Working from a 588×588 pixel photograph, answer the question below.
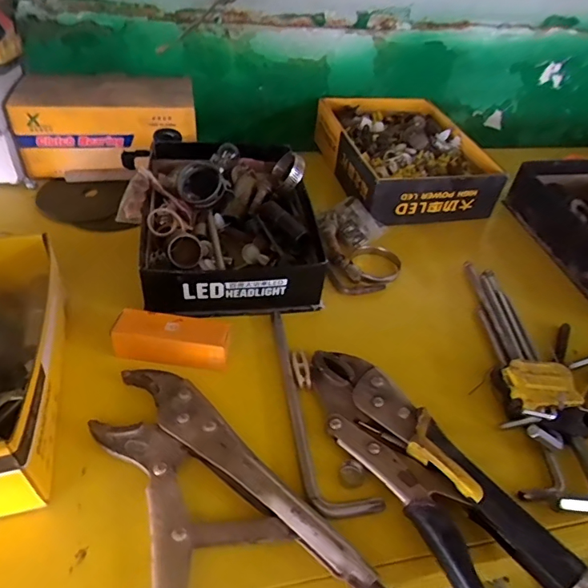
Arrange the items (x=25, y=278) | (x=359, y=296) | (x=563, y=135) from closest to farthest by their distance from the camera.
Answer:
1. (x=25, y=278)
2. (x=359, y=296)
3. (x=563, y=135)

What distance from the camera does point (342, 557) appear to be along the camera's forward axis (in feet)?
0.816

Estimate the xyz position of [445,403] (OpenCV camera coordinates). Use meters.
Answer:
(0.112, 0.081, 0.346)

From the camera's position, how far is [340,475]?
297 mm

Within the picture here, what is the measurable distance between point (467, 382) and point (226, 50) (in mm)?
451

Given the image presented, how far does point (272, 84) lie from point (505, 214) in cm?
32.4

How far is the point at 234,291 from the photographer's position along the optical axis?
0.373 meters

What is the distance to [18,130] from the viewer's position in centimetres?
47.0

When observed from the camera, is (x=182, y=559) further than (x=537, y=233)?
No

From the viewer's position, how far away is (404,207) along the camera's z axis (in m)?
0.491

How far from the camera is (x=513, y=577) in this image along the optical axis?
26.2 cm

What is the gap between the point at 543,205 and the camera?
51.5cm

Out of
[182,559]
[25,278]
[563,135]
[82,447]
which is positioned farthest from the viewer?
[563,135]

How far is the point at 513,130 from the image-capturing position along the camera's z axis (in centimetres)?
69.1

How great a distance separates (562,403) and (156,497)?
0.275 m

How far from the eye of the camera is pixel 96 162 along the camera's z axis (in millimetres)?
506

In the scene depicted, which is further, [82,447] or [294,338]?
[294,338]

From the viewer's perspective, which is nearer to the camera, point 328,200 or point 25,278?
point 25,278

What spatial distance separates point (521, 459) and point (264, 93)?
494 millimetres

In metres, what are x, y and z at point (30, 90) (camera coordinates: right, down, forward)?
(-0.267, -0.207, 0.474)

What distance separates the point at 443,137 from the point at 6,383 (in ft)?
1.663

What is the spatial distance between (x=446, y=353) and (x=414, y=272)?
3.89 inches

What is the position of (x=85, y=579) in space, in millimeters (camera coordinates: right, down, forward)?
(-109, 150, 245)
